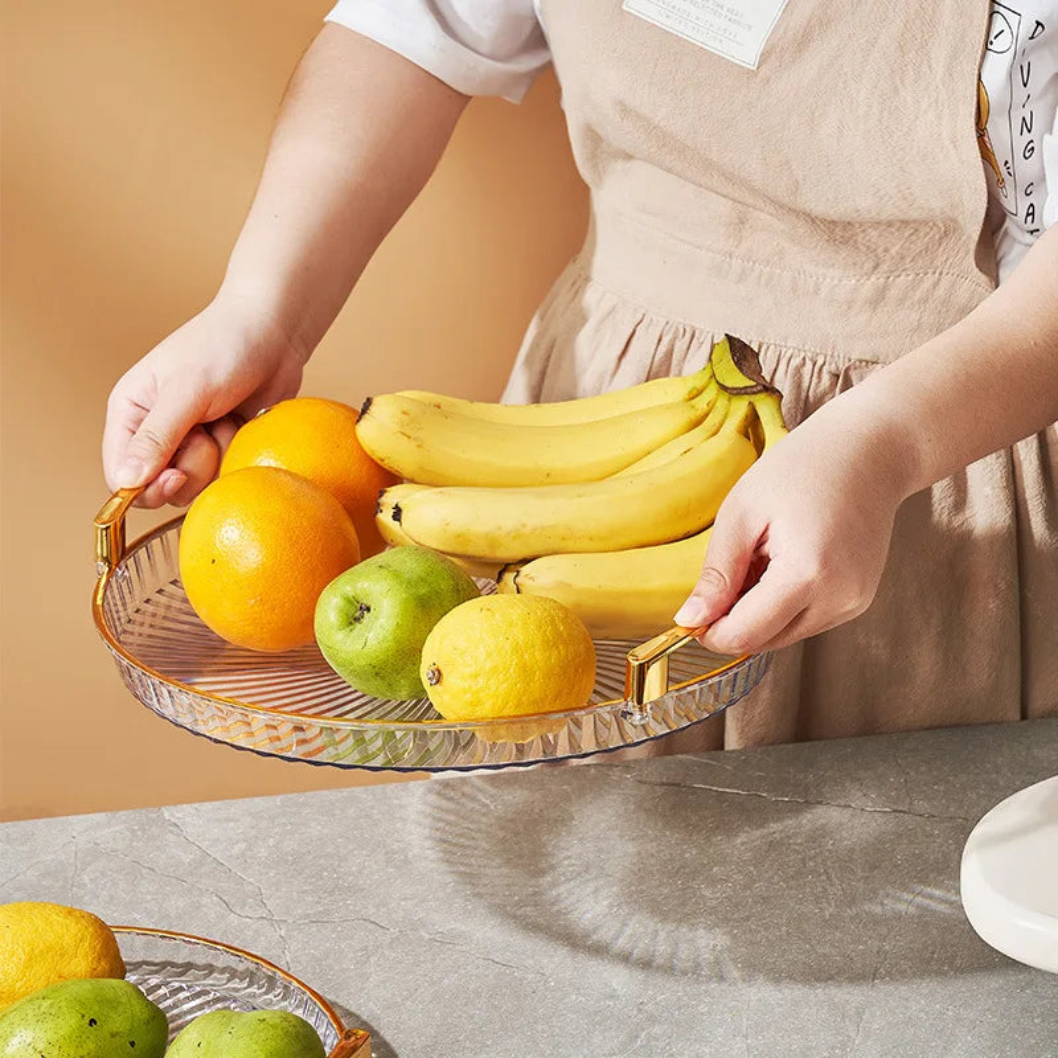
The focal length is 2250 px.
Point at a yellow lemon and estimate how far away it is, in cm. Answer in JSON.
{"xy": [508, 659], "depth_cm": 90.9}
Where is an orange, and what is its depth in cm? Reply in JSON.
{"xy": [263, 556], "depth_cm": 98.1}
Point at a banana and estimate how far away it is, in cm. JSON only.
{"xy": [582, 508], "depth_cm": 103.8}
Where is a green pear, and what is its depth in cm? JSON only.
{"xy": [388, 618], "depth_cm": 93.7}
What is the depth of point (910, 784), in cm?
112.0
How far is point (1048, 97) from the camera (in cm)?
111.0
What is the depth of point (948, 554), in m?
1.237
